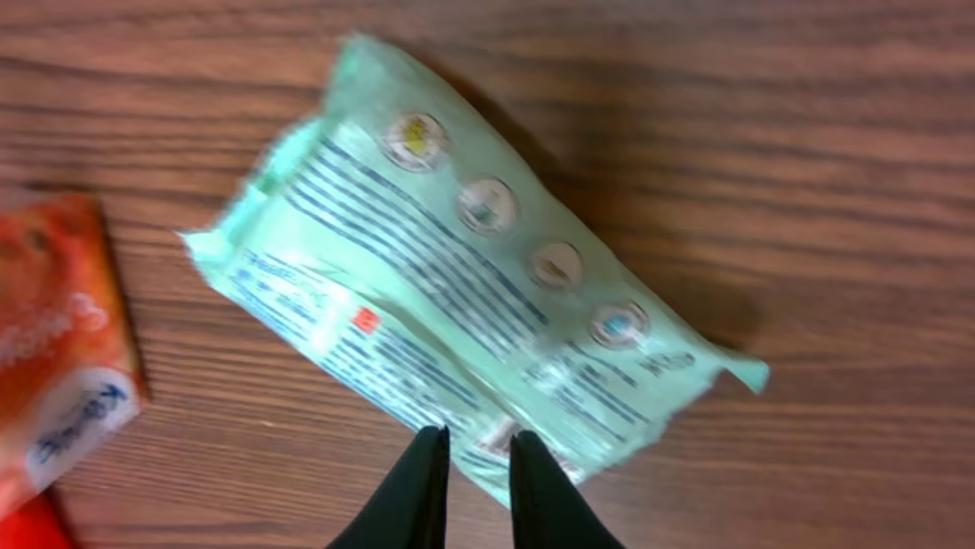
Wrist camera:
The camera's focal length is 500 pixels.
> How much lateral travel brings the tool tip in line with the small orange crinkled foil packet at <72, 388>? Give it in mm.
117 millimeters to the left
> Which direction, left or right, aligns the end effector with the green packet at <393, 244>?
Left
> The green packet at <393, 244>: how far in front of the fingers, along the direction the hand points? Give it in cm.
3.0 centimeters
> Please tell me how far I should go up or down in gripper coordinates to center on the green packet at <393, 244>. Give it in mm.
31 millimeters up
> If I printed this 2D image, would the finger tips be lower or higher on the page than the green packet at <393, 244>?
Lower
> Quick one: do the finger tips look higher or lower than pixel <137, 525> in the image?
Higher
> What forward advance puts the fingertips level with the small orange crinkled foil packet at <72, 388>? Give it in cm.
4.0 centimeters
